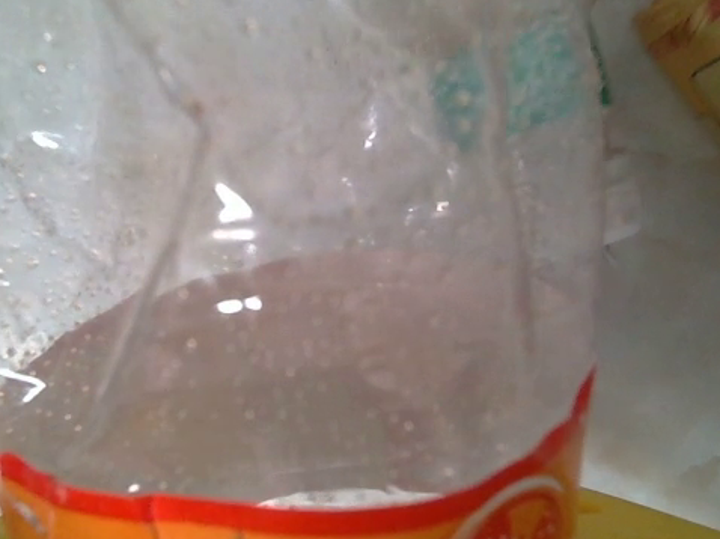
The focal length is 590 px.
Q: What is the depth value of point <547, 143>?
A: Depth: 6.9 in.
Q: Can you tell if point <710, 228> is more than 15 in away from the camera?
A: no
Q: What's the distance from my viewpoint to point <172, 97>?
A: Depth: 7.0 in.
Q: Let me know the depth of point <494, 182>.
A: It's roughly 6.9 in from the lens.
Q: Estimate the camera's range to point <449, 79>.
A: The camera is 6.9 in from point <449, 79>.
